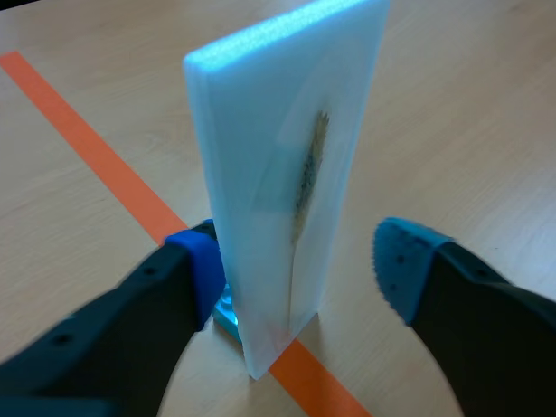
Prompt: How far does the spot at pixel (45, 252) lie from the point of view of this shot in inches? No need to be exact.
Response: The camera sees the spot at pixel (45, 252) at a depth of 7 inches.

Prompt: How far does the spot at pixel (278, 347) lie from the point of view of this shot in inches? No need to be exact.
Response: The camera sees the spot at pixel (278, 347) at a depth of 6 inches.

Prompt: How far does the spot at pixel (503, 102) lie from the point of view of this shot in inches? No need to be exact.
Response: The camera sees the spot at pixel (503, 102) at a depth of 11 inches.

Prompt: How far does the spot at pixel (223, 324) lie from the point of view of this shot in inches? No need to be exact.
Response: The camera sees the spot at pixel (223, 324) at a depth of 6 inches.

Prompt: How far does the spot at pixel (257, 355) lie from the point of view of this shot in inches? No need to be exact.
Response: The camera sees the spot at pixel (257, 355) at a depth of 5 inches.

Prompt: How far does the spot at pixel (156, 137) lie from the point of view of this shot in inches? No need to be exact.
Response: The camera sees the spot at pixel (156, 137) at a depth of 9 inches.

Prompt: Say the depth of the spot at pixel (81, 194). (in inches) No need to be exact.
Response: Measured from the camera, the spot at pixel (81, 194) is 8 inches away.

